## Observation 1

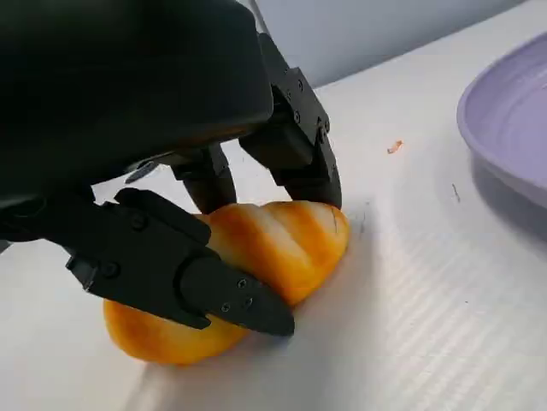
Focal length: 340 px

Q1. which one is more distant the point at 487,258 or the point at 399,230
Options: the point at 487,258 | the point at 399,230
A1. the point at 399,230

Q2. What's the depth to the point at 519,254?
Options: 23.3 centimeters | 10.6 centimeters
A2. 10.6 centimeters

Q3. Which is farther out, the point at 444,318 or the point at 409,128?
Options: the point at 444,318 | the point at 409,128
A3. the point at 409,128

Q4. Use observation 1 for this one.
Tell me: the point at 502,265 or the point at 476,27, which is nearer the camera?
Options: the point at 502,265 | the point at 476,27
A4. the point at 502,265

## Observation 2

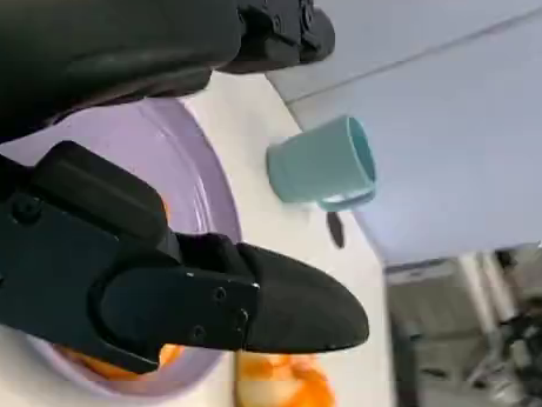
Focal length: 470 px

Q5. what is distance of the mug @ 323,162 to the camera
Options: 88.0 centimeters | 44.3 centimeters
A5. 44.3 centimeters

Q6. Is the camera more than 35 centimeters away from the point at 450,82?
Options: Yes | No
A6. Yes

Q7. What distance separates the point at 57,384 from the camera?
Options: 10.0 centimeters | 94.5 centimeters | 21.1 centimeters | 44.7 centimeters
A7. 21.1 centimeters

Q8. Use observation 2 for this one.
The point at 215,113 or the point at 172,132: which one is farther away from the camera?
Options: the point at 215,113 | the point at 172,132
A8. the point at 215,113

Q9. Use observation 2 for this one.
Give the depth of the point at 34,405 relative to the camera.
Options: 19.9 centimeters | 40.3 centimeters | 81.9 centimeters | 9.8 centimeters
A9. 19.9 centimeters

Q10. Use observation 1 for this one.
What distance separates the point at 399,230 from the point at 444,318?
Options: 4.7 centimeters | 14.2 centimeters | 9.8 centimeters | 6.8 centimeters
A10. 4.7 centimeters

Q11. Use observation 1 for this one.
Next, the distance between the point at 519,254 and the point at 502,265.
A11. 0.6 centimeters

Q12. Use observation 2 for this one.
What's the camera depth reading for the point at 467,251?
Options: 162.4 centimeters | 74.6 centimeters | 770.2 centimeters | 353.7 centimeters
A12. 74.6 centimeters

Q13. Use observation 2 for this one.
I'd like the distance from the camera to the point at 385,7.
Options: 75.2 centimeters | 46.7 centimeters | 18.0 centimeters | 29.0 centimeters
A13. 46.7 centimeters

